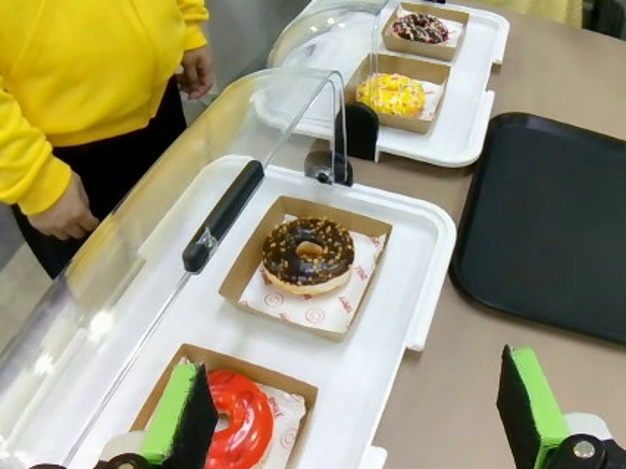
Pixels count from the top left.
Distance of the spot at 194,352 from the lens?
Roughly 45.6 centimetres

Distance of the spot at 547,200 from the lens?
Roughly 60.9 centimetres

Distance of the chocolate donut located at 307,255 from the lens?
Roughly 52.9 centimetres

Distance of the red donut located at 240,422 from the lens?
Roughly 40.3 centimetres

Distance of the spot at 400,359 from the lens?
Roughly 45.9 centimetres

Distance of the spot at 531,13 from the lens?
Roughly 127.0 centimetres

